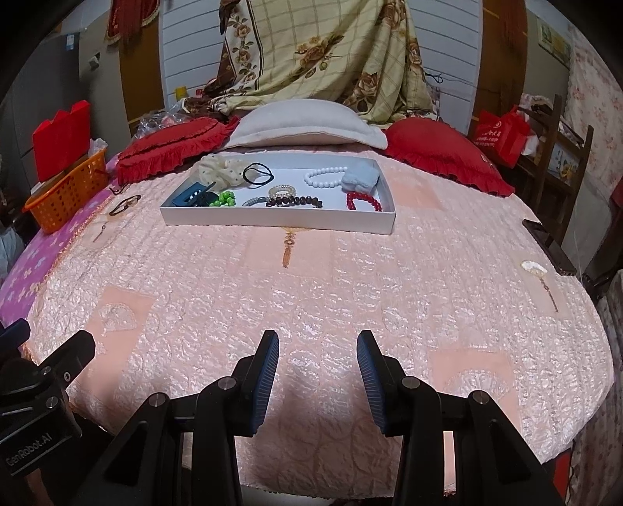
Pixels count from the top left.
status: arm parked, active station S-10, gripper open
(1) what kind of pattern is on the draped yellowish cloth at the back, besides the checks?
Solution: Floral
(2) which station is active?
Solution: Station S-10
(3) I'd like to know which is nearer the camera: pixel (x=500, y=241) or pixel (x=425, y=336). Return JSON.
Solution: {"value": "pixel (x=425, y=336)"}
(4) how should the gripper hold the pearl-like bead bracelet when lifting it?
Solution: Gently
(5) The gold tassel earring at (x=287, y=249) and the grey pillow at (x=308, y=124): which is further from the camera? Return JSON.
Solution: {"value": "grey pillow"}
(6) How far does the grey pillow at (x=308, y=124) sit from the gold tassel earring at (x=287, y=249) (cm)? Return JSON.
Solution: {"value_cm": 38.7}
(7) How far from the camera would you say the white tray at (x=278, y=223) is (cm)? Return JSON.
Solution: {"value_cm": 30.4}
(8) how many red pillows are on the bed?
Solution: There are two red pillows.
